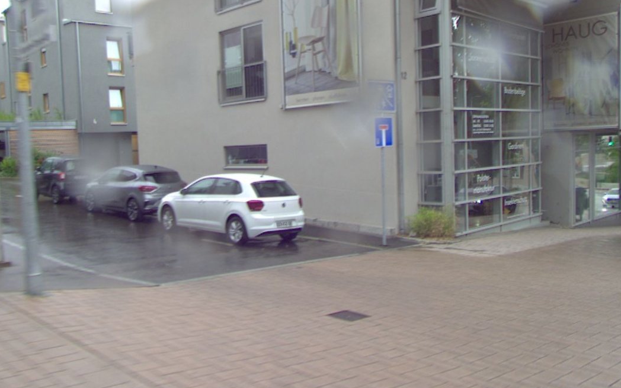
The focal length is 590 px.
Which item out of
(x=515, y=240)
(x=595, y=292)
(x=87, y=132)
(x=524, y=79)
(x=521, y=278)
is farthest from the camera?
(x=87, y=132)

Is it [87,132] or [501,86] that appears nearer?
[501,86]

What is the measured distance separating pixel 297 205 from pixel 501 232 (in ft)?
18.6

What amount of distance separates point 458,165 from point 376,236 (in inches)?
129

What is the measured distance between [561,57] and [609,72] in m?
1.37

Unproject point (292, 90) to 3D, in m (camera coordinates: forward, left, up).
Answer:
(15.80, 0.51, 2.67)

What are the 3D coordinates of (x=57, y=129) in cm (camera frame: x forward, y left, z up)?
(3258, 1460, 359)

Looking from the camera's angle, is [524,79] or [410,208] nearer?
[410,208]

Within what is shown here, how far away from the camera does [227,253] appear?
439 inches

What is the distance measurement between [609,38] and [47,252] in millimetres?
15529

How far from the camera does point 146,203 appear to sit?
15436 millimetres

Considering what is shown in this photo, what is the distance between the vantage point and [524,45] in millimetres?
18775

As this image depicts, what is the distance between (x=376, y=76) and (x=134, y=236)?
21.9 ft

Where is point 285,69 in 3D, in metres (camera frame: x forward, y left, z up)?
(15.94, 0.71, 3.26)

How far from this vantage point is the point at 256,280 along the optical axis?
8461mm

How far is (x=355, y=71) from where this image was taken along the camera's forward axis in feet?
47.1

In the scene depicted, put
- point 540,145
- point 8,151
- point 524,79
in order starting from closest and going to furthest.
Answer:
point 540,145
point 524,79
point 8,151

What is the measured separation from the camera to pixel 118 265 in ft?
32.1

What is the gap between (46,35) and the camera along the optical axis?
5732 millimetres

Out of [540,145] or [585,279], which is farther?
[540,145]

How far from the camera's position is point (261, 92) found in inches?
662

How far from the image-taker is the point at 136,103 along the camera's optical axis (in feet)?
70.2

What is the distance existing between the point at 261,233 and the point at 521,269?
492 cm
